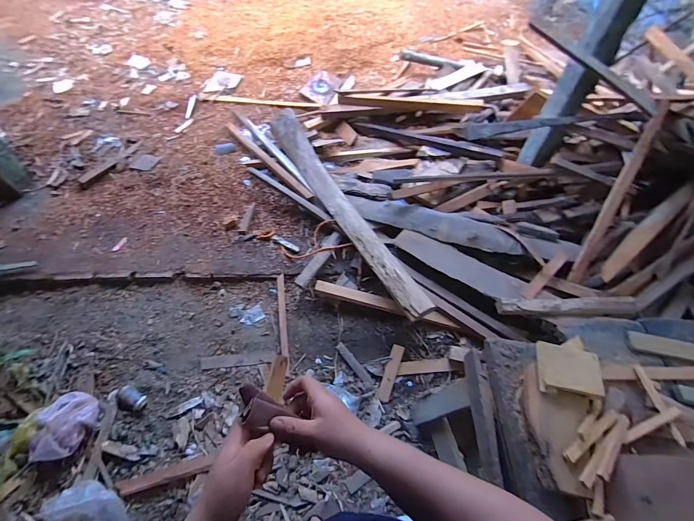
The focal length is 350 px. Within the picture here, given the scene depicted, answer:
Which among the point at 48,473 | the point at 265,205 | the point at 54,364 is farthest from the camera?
the point at 265,205

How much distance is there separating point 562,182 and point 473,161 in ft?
1.46

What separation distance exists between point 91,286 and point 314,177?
1.13 m

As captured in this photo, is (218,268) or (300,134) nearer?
(218,268)

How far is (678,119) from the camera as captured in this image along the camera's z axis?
58.55 inches

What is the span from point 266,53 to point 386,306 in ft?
6.36

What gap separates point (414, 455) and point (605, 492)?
557 millimetres

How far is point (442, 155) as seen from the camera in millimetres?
1864

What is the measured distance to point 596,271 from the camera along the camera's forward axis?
4.913 feet

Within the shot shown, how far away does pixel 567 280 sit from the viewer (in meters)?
1.51

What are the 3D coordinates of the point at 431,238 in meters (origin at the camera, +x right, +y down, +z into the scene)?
(0.400, -0.104, 1.646)

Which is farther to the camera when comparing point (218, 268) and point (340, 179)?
point (340, 179)

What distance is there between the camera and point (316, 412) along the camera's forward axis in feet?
1.33

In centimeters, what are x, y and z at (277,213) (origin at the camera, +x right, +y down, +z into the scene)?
(-35.5, -23.9, 177.4)

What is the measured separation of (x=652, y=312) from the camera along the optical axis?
154.1cm

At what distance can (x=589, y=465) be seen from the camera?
68.0cm

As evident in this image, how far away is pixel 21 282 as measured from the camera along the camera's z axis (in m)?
1.50

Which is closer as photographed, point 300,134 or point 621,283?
point 621,283

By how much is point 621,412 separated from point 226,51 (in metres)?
2.78

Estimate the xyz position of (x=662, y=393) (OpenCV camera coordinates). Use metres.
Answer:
(0.728, 0.308, 0.805)

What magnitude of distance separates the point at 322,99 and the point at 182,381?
5.565ft

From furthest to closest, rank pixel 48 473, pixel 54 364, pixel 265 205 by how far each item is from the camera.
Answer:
pixel 265 205, pixel 54 364, pixel 48 473

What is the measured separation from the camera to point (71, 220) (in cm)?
170.2
